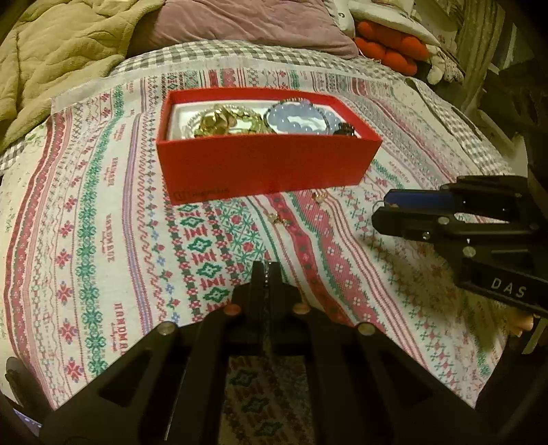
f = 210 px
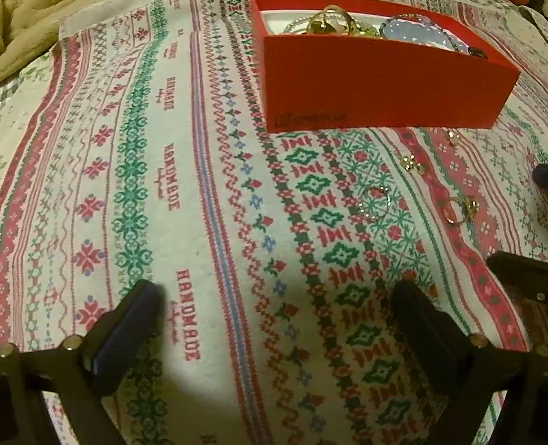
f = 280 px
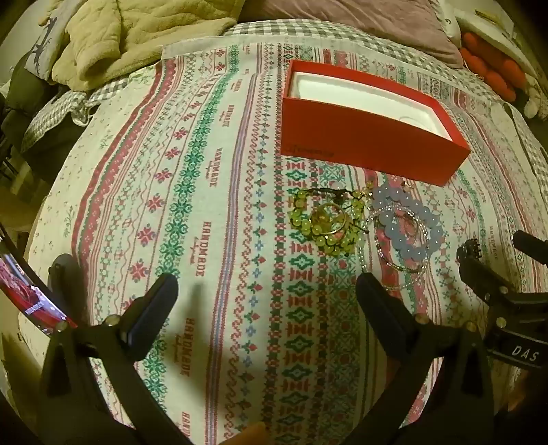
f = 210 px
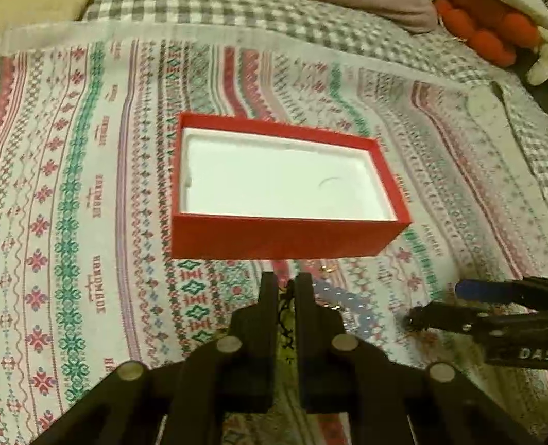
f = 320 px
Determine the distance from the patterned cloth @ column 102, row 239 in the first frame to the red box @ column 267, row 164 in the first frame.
5.3 inches

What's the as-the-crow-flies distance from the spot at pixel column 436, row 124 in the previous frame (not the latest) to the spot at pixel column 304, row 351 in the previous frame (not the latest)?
9.8 inches

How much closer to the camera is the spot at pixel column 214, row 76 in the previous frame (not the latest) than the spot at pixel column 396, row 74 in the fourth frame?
6.2 inches

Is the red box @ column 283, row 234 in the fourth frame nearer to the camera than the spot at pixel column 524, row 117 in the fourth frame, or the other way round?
the red box @ column 283, row 234 in the fourth frame

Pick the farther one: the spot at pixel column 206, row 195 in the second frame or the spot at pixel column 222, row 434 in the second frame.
the spot at pixel column 206, row 195 in the second frame

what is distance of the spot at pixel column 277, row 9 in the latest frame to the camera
15.6 inches

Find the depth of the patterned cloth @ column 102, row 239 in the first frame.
4.7 inches

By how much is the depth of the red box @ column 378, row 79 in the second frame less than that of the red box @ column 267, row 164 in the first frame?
1.0 inches

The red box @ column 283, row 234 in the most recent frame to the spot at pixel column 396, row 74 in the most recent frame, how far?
14.8 inches

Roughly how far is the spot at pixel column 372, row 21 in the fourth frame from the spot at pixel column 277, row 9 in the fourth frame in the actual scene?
10.4 inches

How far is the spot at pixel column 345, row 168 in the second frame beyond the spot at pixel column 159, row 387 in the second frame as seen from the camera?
1.8 inches

